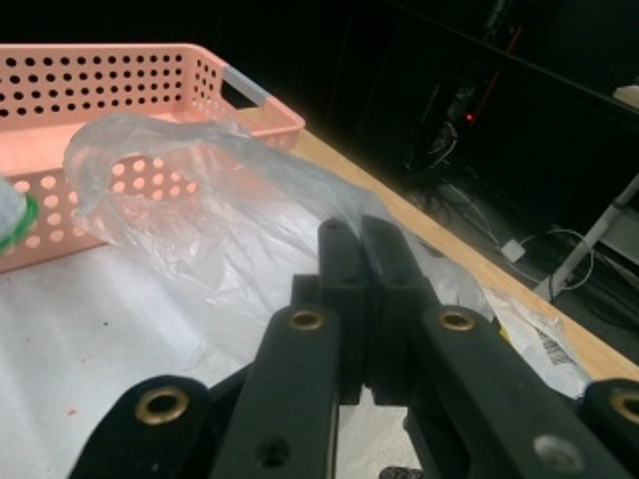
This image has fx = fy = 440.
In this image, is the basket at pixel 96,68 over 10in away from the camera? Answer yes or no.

Yes.

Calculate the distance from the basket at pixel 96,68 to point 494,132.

Just about 70.3in.

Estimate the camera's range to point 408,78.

I'd say 57.1in.

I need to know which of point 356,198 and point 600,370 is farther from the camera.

Looks like point 600,370.

